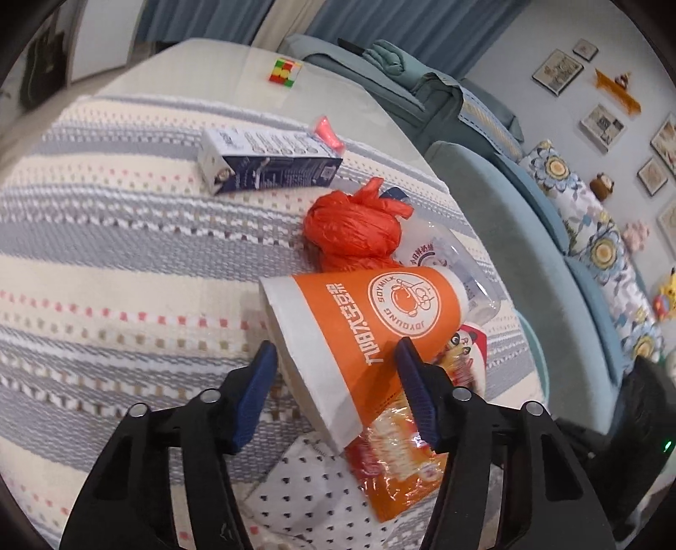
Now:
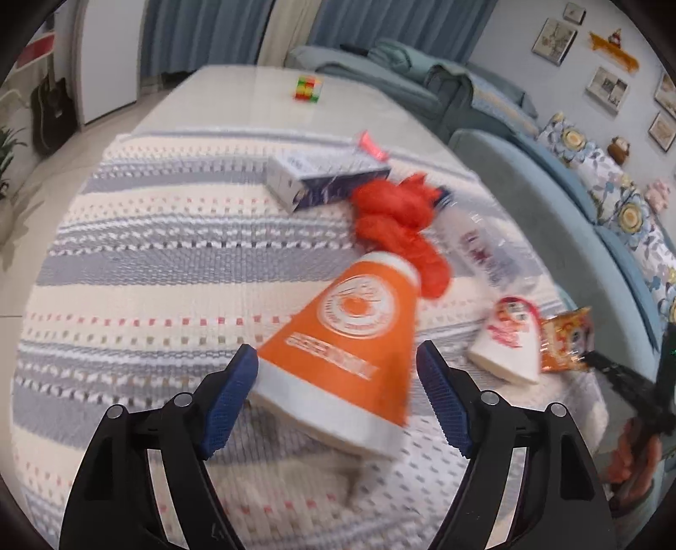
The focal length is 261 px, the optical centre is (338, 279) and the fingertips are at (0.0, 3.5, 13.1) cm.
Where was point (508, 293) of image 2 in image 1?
[463, 318]
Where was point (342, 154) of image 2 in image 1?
[289, 136]
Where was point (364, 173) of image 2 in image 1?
[307, 158]
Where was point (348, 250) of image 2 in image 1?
[271, 246]
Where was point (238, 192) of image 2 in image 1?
[165, 167]
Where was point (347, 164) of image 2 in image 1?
[290, 147]
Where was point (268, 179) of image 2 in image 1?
[198, 155]
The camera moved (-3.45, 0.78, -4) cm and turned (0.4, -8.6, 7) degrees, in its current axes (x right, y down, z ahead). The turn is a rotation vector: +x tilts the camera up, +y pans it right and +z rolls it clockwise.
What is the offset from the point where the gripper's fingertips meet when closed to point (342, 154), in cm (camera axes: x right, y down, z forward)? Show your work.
Match in image 1: (289, 136)
Lens distortion: too large to triangulate
Estimated depth ≈ 27.4 cm
Right of the camera ≈ 0.6 cm
Down from the camera ≈ -14.3 cm
From the fingertips = (right, down, depth) − fingertips = (0.6, -14.3, 27.4) − (0.0, 3.5, 13.1) = (0.6, -17.8, 14.3) cm
Between the fingers? no
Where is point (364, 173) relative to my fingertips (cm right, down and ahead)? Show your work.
Match in image 1: (307, 158)
Lens distortion: too large to triangulate
Estimated depth ≈ 26.2 cm
Right of the camera ≈ 2.8 cm
Down from the camera ≈ -11.4 cm
From the fingertips = (right, down, depth) − fingertips = (2.8, -11.4, 26.2) − (0.0, 3.5, 13.1) = (2.8, -14.9, 13.1) cm
Between the fingers? no
